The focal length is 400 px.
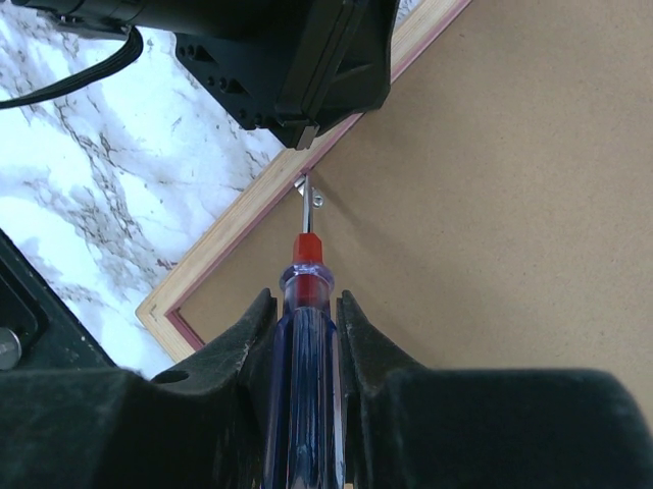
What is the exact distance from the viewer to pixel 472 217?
20.1 centimetres

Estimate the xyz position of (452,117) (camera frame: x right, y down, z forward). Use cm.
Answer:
(6.2, -6.6, 20.1)

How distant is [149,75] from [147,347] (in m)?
0.173

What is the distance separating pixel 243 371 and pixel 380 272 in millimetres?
144

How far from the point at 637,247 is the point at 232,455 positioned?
0.205m

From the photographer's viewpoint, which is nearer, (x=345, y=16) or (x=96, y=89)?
(x=345, y=16)

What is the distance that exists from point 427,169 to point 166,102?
6.47 inches

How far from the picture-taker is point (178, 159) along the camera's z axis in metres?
0.247

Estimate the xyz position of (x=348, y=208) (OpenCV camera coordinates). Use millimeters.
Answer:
(10, -21, 215)

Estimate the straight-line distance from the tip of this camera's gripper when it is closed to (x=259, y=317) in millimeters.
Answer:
40

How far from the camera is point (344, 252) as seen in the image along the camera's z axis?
216 millimetres

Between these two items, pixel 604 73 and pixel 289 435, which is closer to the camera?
pixel 289 435

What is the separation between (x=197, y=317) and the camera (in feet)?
0.780

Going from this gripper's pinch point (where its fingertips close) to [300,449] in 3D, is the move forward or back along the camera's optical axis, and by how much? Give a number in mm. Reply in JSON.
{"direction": "back", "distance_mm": 52}

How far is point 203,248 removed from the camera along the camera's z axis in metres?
0.223

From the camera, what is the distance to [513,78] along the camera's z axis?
0.194m

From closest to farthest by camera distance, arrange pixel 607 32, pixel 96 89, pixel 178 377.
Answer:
1. pixel 178 377
2. pixel 607 32
3. pixel 96 89

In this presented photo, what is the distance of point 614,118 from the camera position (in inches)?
7.29

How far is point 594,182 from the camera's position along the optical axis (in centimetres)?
18.8

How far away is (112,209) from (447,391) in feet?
0.900

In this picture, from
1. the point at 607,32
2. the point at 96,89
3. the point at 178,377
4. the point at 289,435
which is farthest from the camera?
the point at 96,89

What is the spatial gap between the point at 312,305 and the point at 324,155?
0.368 feet

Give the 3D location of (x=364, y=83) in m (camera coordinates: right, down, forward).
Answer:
(0.015, -0.071, 0.173)

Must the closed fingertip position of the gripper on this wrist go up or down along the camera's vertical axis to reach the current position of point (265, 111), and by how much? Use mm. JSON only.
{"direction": "up", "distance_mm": 59}

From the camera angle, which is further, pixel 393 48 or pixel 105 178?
pixel 105 178

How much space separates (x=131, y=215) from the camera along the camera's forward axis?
25.6 centimetres

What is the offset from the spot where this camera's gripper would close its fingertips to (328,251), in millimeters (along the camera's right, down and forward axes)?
(5, -17, 69)
